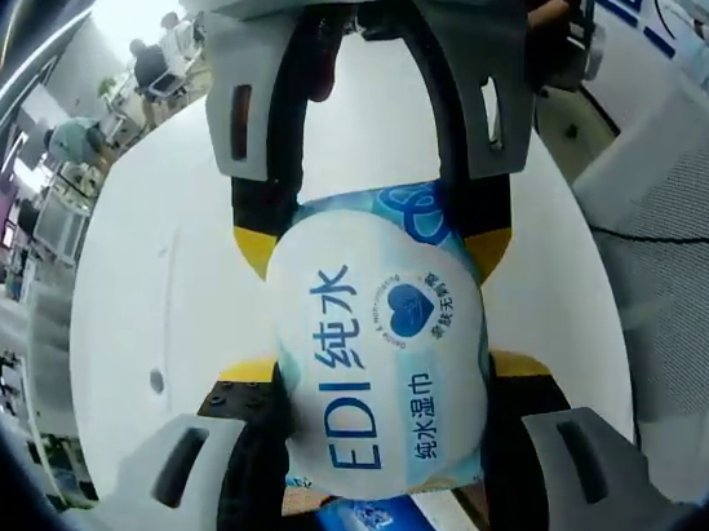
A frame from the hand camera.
[request] How do the spot at (422, 144) and the spot at (354, 358) compare, which is closer to the camera?
[reply] The spot at (354, 358).
[request] Distance between the spot at (198, 216) and the spot at (407, 368) please
[reply] 16.4 inches.
[request] Can you tell how much farther the camera is from the spot at (451, 273) than from the spot at (506, 111)?
[reply] 0.9 inches.
[request] How far is the spot at (354, 358) located from the spot at (506, 111)?
[reply] 3.6 inches.
[request] How far back from the lens is the spot at (198, 216)?
[reply] 15.1 inches.
